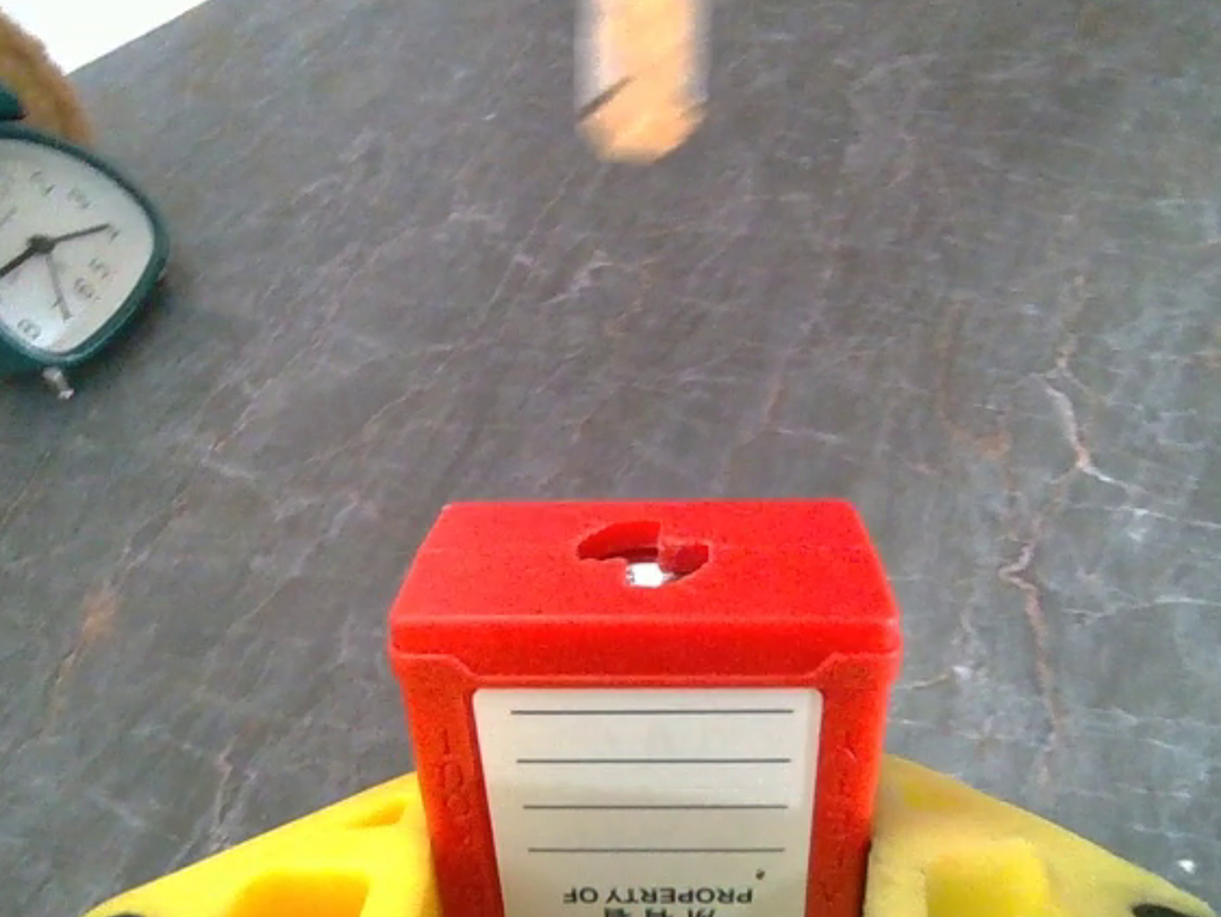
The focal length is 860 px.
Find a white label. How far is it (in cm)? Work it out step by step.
Position in the image: (652, 809)
Opposite edges: (492, 818), (811, 818)
Size in the image = 811 - 492 = 319 px
Physical size ≈ 2.6 cm
Distance from the camera = focal length * physical size / size in the image = 860 * 2.6 / 319 = 7.0 cm
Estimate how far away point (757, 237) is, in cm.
33.7
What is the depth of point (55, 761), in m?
0.238
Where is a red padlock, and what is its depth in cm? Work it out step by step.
Position in the image: (648, 687)
Opposite edges: (416, 756), (878, 756)
Size in the image = 878 - 416 = 462 px
Physical size ≈ 3.7 cm
Distance from the camera = focal length * physical size / size in the image = 860 * 3.7 / 462 = 6.9 cm
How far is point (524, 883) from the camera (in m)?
0.073
